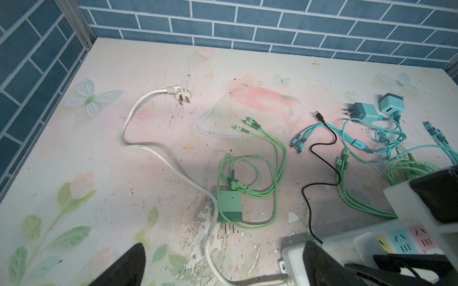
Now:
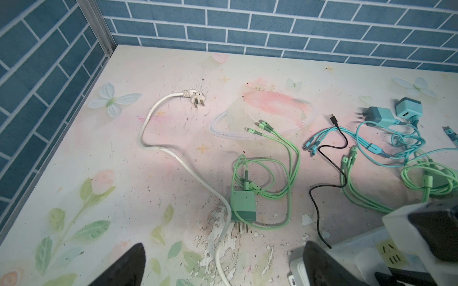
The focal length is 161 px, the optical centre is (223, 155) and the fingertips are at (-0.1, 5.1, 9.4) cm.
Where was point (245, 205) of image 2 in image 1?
[230, 205]
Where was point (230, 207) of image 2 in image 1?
[217, 207]
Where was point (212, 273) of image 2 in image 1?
[198, 275]
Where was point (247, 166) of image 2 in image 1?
[233, 165]
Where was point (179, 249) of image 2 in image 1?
[165, 253]
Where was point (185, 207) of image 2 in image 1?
[171, 209]
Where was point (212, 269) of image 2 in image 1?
[199, 271]
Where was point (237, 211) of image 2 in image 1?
[223, 212]
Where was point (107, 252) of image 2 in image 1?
[88, 259]
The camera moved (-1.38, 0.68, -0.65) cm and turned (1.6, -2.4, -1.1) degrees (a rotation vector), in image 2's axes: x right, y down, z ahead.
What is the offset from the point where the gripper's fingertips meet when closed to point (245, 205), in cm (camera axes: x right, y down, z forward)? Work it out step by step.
Match in image 1: (230, 205)
Lens distortion: small
Corrected for the turn = (230, 205) rotated by (-1.6, 2.4, 1.1) degrees = (236, 210)
Disparity in x = 236 − 245 = -9 px, too small to triangulate
Estimated depth ≈ 26.3 cm
Right of the camera ≈ 3.6 cm
Down from the camera ≈ 7.5 cm
From the fingertips = (right, down, depth) − fingertips = (3.6, 7.5, 26.3) − (-0.1, 5.1, 9.4) = (3.7, 2.4, 16.9) cm
Is that point where the fingertips would close? no
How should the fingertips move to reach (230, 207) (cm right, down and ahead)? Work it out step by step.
Match in image 1: (217, 207)
Lens distortion: small
Corrected for the turn = (217, 207) rotated by (-1.6, 2.4, 1.1) degrees = (223, 212)
Disparity in x = 223 − 230 = -7 px, too small to triangulate
Estimated depth ≈ 27.4 cm
Right of the camera ≈ 1.3 cm
Down from the camera ≈ 8.2 cm
From the fingertips = (right, down, depth) − fingertips = (1.3, 8.2, 27.4) − (-0.1, 5.1, 9.4) = (1.4, 3.1, 18.0) cm
Is that point where the fingertips would close? no
